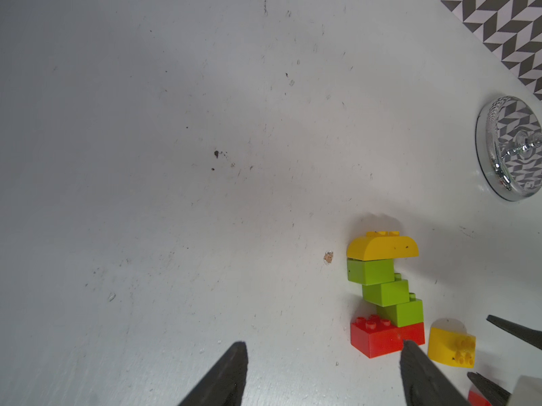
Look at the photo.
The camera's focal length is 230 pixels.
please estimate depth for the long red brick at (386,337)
183 millimetres
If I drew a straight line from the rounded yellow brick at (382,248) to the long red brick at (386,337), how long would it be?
74 millimetres
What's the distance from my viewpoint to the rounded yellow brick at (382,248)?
196 millimetres
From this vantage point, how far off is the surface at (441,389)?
54 millimetres
